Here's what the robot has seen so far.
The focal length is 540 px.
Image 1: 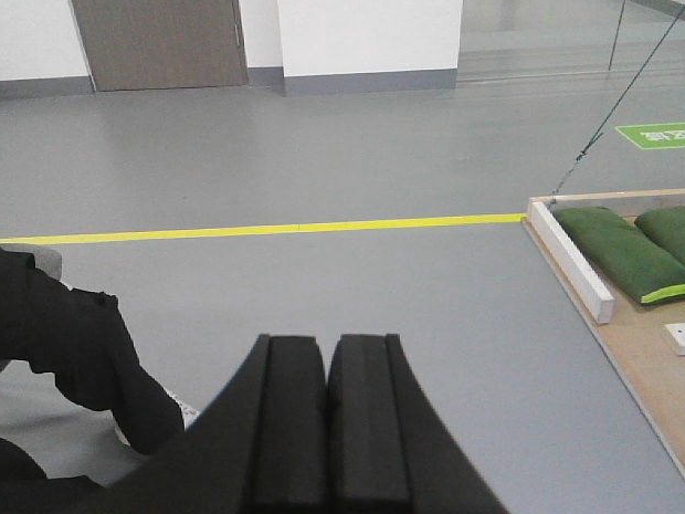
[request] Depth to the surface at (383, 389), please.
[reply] About 0.11 metres
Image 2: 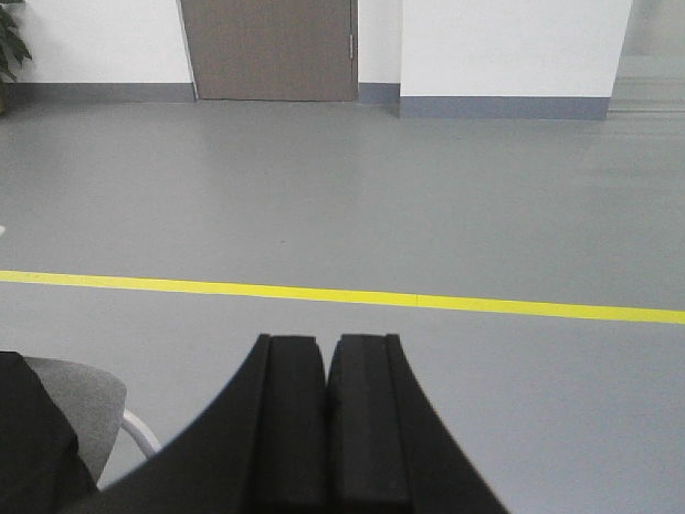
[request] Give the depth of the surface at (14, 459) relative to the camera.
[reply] About 0.55 metres
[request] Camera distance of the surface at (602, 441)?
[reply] About 1.15 metres
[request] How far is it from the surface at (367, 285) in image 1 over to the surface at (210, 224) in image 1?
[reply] About 0.67 metres
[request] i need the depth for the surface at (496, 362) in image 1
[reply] About 1.34 metres
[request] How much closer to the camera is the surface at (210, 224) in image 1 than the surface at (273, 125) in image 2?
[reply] 0.80 metres
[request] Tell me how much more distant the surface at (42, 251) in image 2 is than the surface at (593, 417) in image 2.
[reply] About 0.65 metres
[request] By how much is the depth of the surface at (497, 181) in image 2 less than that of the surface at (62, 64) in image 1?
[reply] 1.07 metres
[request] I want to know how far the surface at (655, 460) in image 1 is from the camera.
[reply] About 1.11 metres
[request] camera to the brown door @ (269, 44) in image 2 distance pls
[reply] About 2.86 metres
